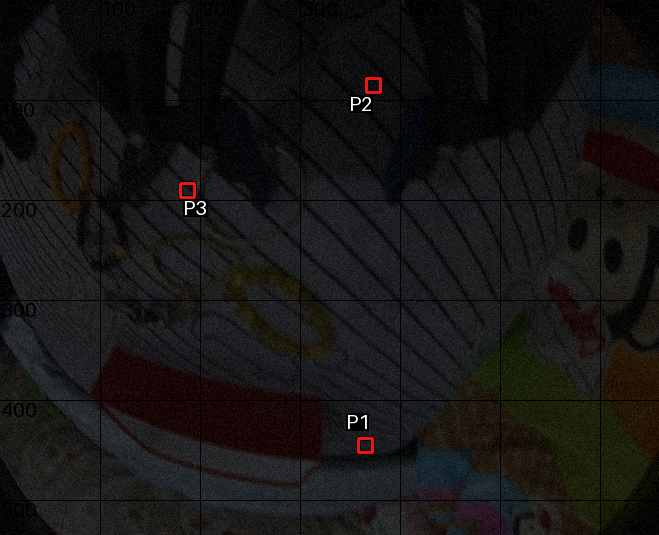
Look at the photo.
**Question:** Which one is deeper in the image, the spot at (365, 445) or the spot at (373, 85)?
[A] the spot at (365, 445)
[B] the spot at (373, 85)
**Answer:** A

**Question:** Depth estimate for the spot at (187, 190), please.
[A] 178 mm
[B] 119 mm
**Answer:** B

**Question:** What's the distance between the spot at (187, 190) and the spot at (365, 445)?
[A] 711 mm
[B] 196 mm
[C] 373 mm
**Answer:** C

